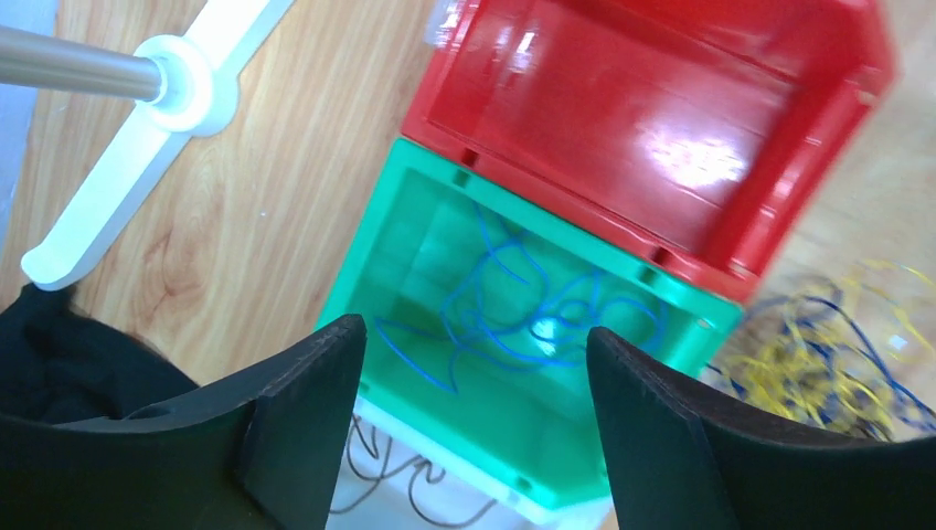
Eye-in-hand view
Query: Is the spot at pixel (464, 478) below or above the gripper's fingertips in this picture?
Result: The spot at pixel (464, 478) appears below the gripper's fingertips in the picture.
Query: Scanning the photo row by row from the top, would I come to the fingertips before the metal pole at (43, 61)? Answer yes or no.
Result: No.
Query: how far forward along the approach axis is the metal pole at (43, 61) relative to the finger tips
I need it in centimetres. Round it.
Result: Around 12 centimetres forward.
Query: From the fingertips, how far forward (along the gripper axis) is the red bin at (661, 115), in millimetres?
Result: That'd be 147 millimetres.
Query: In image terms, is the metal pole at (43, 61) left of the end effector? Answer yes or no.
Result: Yes.
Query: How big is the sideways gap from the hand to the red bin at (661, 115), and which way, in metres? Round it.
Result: 0.10 metres to the right or so.
